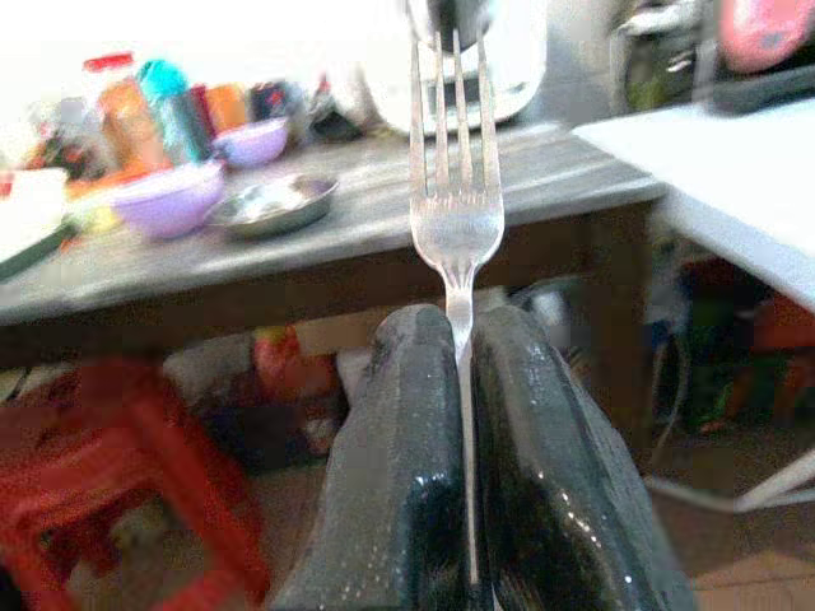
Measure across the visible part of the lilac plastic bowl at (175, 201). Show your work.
Actual size ≈ 11.9 cm
Edges: (121, 217), (223, 188)
Apparent size = √((223 − 121)² + (217 − 188)²) = 106 px
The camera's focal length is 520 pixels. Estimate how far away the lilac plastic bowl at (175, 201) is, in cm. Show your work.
Distance = focal length × actual size ÷ apparent size = 520 × 11.9 ÷ 106 = 58.4 cm
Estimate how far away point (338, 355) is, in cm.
112.2
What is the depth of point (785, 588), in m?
0.81
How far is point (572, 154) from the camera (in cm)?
61.2
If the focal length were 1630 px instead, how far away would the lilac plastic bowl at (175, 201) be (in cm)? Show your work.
Distance = focal length × actual size ÷ apparent size = 1630 × 11.9 ÷ 106 = 183.0 cm
